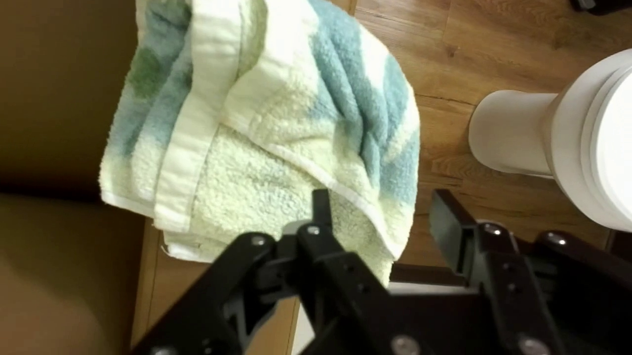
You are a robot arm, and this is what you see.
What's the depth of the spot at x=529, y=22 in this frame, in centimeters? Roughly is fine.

Approx. 104 cm

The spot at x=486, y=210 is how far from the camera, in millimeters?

Approx. 1109 mm

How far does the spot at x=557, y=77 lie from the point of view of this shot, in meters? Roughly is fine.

Approx. 1.10 m

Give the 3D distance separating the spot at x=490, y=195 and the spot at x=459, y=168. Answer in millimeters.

Approx. 143 mm

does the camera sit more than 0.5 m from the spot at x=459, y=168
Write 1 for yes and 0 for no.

1

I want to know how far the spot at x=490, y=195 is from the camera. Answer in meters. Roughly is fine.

Approx. 1.10 m

